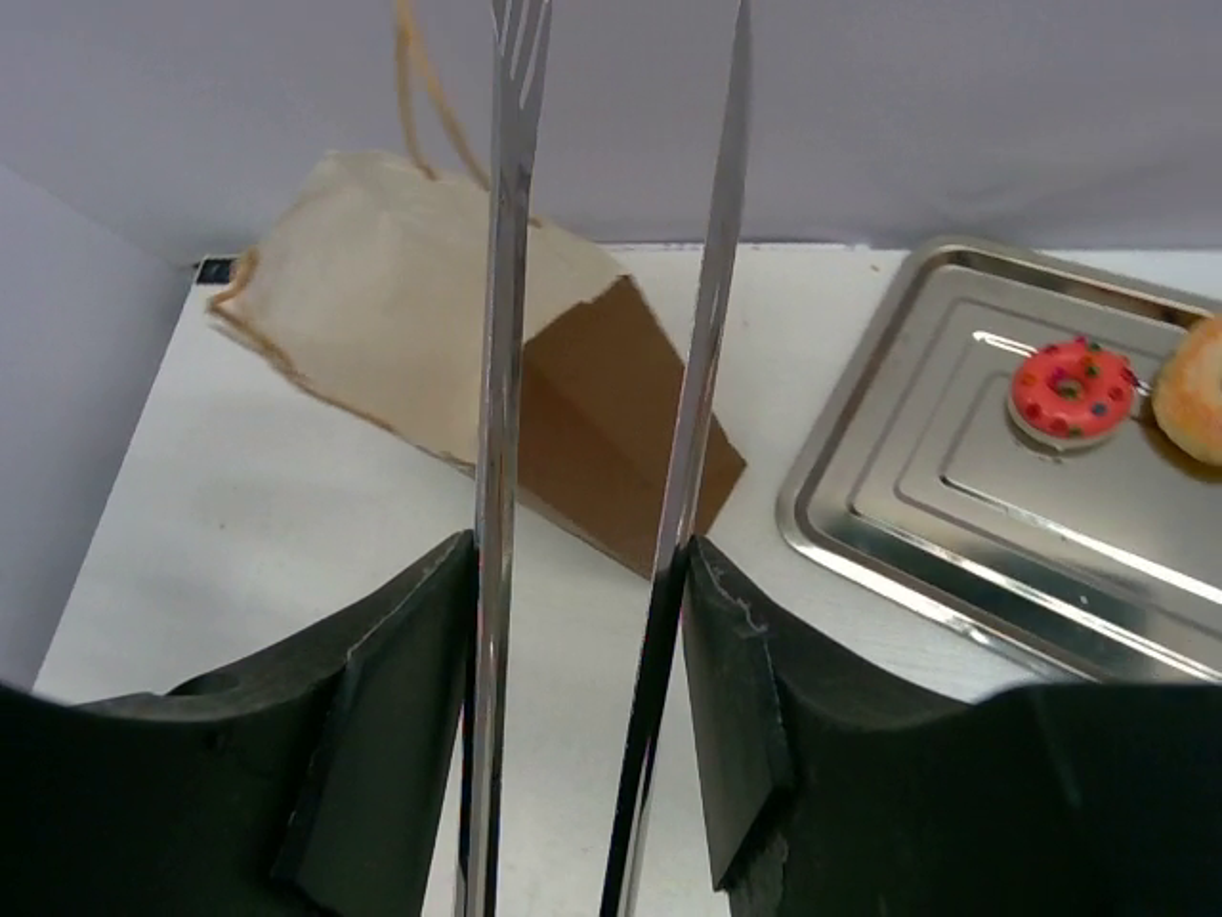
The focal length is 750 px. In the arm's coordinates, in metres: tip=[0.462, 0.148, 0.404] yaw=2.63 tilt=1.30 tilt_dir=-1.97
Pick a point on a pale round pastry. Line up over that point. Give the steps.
Pale round pastry: at (1190, 381)
Spot straight below the gripper: (815, 708)
Error right in the picture ≈ 0.234 m
Error up in the picture ≈ 0.173 m
Picture right, in the arm's axes = (cos(yaw), sin(yaw)) = (cos(2.63), sin(2.63)) = (-0.872, 0.490)
Picture up, in the arm's axes = (-sin(yaw), cos(yaw)) = (-0.490, -0.872)
Move = error right · picture right + error up · picture up = 0.234 · (-0.872, 0.490) + 0.173 · (-0.490, -0.872) = (-0.289, -0.036) m
Goal = tip + move = (0.462, 0.148) + (-0.289, -0.036) = (0.173, 0.112) m
Length of the move = √((-0.289)² + (-0.036)²) = 0.291 m
Lined up to begin with (within 0.02 m)? 0.291 ≥ 0.02, so no
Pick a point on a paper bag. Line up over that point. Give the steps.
Paper bag: at (358, 297)
Spot straight below the gripper: (815, 708)
Error right in the picture ≈ -0.231 m
Error up in the picture ≈ 0.232 m
Picture right, in the arm's axes = (cos(yaw), sin(yaw)) = (cos(2.63), sin(2.63)) = (-0.872, 0.490)
Picture up, in the arm's axes = (-sin(yaw), cos(yaw)) = (-0.490, -0.872)
Move = error right · picture right + error up · picture up = -0.231 · (-0.872, 0.490) + 0.232 · (-0.490, -0.872) = (0.088, -0.315) m
Goal = tip + move = (0.462, 0.148) + (0.088, -0.315) = (0.550, -0.167) m
Length of the move = √(0.088² + (-0.315)²) = 0.327 m
Lined up to begin with (within 0.02 m)? 0.327 ≥ 0.02, so no
